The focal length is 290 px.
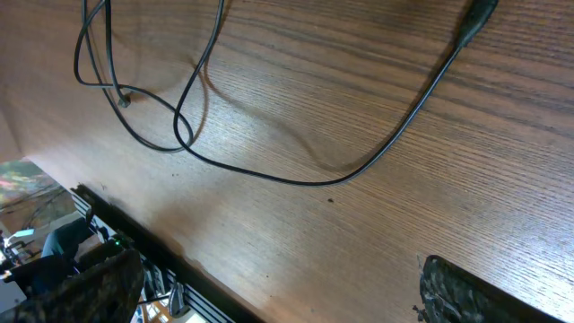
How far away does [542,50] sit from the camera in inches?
5.10

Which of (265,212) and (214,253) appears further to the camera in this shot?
(214,253)

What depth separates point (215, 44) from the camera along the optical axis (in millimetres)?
239

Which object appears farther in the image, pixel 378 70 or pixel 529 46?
pixel 378 70

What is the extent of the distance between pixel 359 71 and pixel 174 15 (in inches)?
6.92

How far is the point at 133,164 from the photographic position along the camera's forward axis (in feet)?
1.347

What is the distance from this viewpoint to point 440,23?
0.147 m

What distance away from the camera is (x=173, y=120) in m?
0.302

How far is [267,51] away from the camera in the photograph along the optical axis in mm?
213

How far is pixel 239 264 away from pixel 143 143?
0.194 metres

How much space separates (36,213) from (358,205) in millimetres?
2588

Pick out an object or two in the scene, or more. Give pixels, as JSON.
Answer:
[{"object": "long cable", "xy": [306, 183]}]

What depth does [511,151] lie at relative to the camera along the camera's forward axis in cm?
15.0

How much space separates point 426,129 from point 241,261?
0.850 ft

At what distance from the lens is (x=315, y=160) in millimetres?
225

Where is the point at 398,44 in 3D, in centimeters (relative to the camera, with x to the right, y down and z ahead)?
(6.4, -6.5, 16.1)

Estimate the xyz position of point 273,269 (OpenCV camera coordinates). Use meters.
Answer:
(-0.012, 0.117, 0.312)

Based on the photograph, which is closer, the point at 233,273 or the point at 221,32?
the point at 221,32
